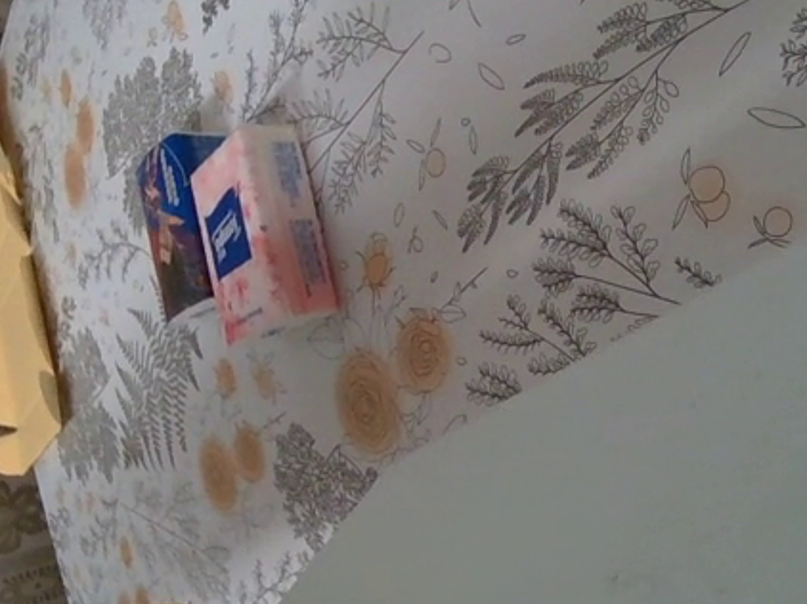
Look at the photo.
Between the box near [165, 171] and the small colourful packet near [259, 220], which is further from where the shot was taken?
Probably the box.

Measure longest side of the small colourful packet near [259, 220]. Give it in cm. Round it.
I'd guess 7 centimeters.

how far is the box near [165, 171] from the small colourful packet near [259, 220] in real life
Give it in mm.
Around 79 millimeters, point to point.

